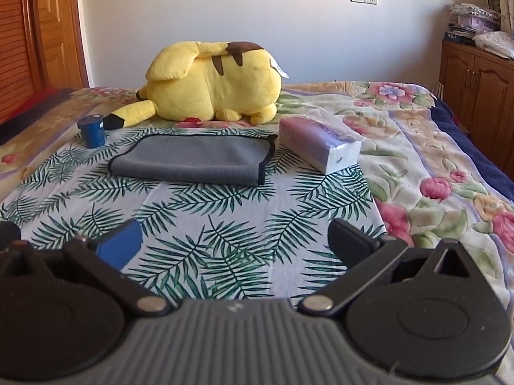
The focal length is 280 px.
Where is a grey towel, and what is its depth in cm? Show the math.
Position in the image: (231, 160)
Opposite edges: (111, 159), (268, 160)
Apparent span = √((268 − 111)² + (160 − 159)²) = 157 px
Actual span ≈ 29.3 cm
Distance from the camera = focal length × actual span ÷ apparent span = 280 × 29.3 ÷ 157 = 52.3 cm
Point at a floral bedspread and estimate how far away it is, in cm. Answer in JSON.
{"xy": [430, 193], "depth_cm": 44.0}
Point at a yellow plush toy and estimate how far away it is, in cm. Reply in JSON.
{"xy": [204, 81], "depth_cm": 73.9}
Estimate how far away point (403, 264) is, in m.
0.073
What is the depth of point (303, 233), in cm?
35.8
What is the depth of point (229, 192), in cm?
44.8
